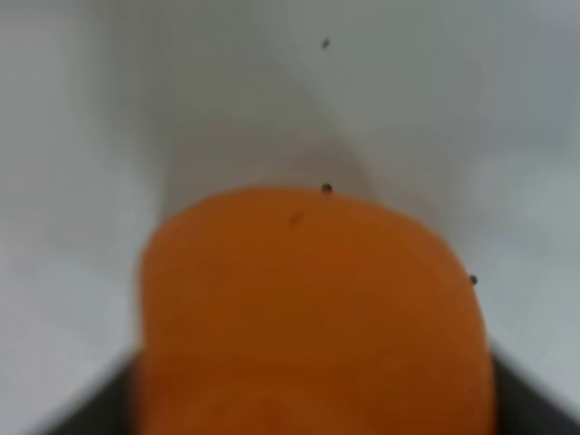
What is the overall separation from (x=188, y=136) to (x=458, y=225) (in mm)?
68

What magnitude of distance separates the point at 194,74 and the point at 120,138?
0.023 m

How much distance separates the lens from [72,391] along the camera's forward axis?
15.3cm

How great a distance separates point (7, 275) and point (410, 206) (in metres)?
0.103

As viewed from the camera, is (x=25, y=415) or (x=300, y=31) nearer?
(x=300, y=31)

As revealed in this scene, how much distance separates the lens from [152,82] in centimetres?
12.6

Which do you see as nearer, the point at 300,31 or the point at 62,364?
the point at 300,31

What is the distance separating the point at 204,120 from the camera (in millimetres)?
129

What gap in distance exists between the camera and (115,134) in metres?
0.130

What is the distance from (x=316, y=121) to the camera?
128mm

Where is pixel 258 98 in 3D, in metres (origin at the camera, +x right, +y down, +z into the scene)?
(-0.008, -0.028, 0.127)

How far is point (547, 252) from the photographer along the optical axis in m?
0.136

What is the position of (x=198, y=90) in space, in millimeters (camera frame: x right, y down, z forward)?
(-21, -29, 127)

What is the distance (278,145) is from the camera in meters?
0.130

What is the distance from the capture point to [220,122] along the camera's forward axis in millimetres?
129

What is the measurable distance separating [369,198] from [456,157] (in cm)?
2.2

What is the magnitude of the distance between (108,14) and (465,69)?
8.0 cm

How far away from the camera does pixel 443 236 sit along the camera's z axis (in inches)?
5.33

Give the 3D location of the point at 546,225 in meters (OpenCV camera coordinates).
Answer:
(0.061, 0.002, 0.134)
